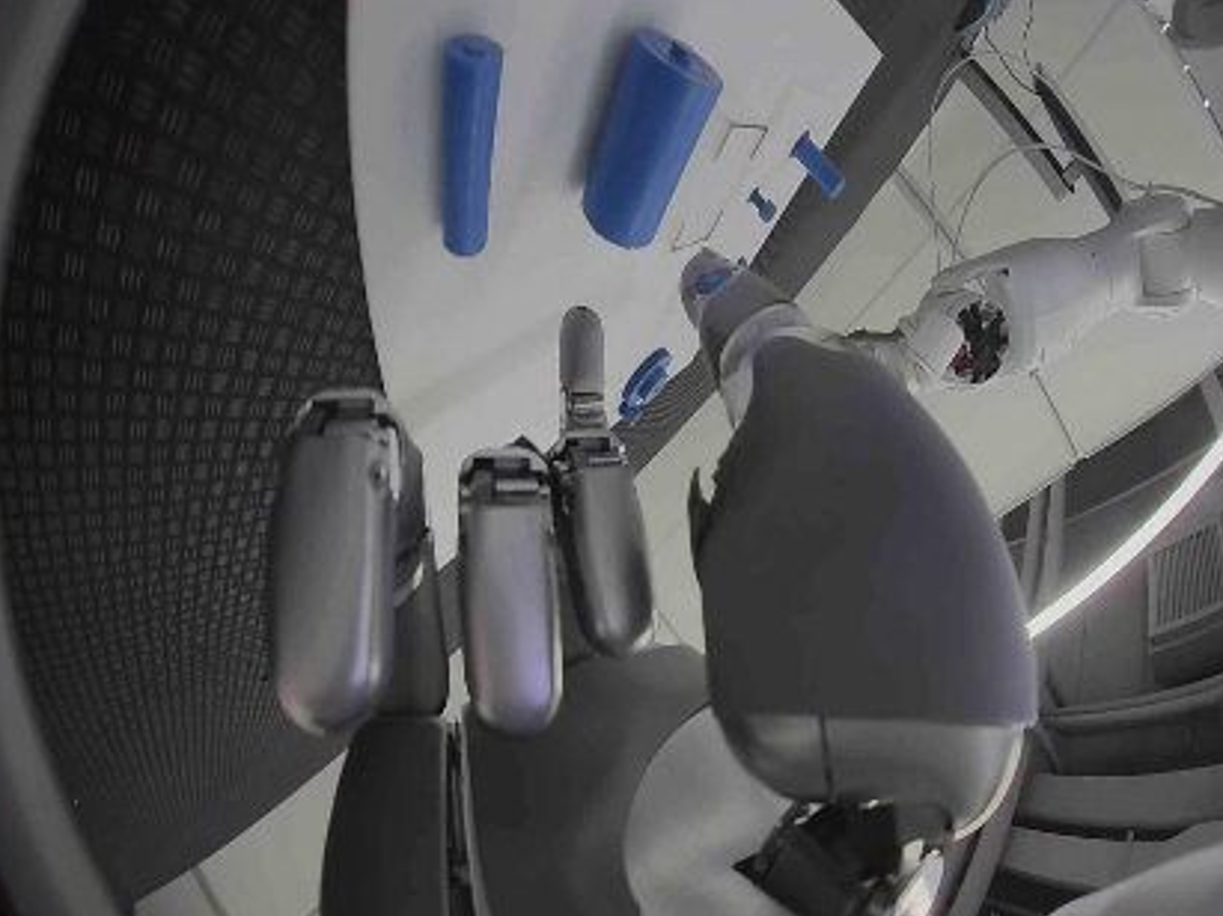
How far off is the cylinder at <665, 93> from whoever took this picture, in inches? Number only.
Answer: 4.2
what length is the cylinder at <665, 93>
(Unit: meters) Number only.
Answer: 0.060
